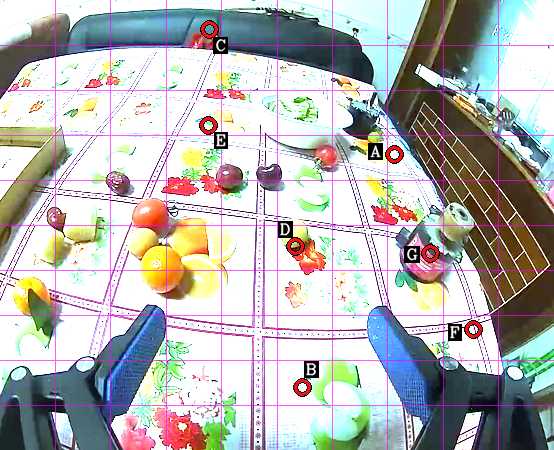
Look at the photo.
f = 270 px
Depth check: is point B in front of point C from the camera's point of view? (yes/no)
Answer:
Yes.
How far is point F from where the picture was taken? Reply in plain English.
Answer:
Somewhere near 0.23 metres.
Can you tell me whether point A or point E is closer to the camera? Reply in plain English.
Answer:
Point E is nearer the lens.
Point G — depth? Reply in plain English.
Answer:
Point G sits about 0.24 metres away.
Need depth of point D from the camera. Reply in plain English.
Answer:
It's 0.25 metres away.
